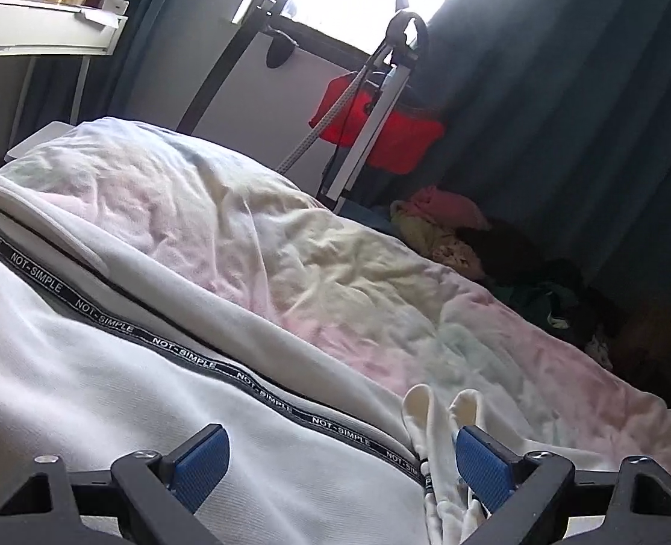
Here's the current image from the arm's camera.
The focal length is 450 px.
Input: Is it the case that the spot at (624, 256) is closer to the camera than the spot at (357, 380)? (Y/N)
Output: N
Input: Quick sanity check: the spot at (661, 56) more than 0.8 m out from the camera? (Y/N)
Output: Y
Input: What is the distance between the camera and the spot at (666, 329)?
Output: 1.40 m
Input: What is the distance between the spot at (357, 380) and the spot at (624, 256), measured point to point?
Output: 1.73 m
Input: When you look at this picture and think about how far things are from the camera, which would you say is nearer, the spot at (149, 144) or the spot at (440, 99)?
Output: the spot at (149, 144)
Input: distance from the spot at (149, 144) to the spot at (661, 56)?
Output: 1.78 m
